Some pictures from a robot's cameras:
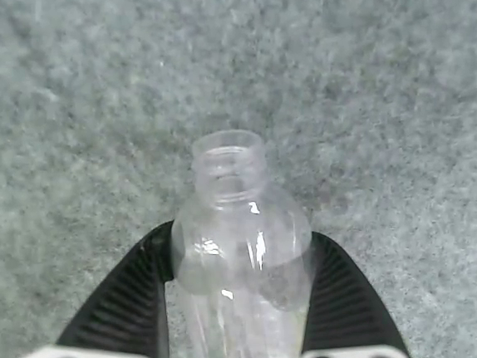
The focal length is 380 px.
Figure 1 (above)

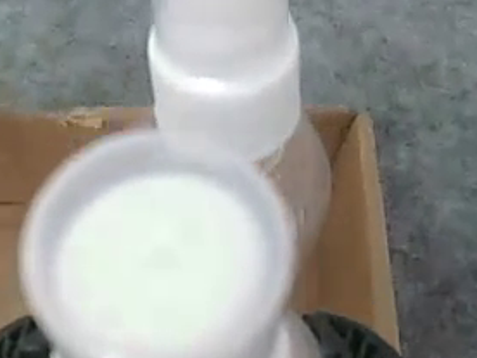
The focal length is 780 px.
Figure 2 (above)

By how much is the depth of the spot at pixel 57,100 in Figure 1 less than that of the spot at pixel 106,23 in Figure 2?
198 mm.

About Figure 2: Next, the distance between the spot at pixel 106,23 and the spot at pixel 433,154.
Approximately 139 mm.

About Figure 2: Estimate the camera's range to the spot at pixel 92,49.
Approximately 311 mm.

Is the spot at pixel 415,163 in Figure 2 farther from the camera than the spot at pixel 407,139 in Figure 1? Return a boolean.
True

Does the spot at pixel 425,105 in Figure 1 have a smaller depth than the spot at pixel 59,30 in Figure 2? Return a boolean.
True

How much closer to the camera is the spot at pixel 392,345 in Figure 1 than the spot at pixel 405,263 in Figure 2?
181 mm.

